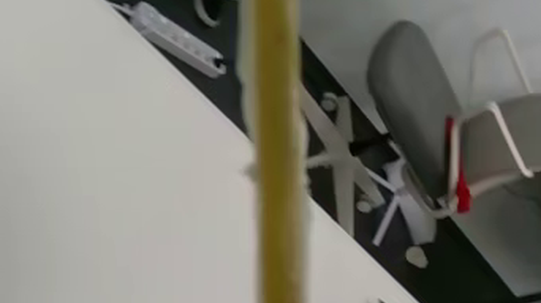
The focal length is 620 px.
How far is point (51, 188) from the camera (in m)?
0.343
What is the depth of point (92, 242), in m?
0.355
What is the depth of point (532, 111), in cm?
184.9
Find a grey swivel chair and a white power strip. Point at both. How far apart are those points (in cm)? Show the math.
Grey swivel chair: at (538, 123), depth ≈ 178.0 cm
White power strip: at (174, 37), depth ≈ 164.4 cm
Difference in the image plane ≈ 104.2 cm
Depth difference = 178.0 - 164.4 = 13.6 cm
Straight-line distance = √(difference in the image plane² + depth difference²) = √(104.2² + 13.6²) = 105.1 cm
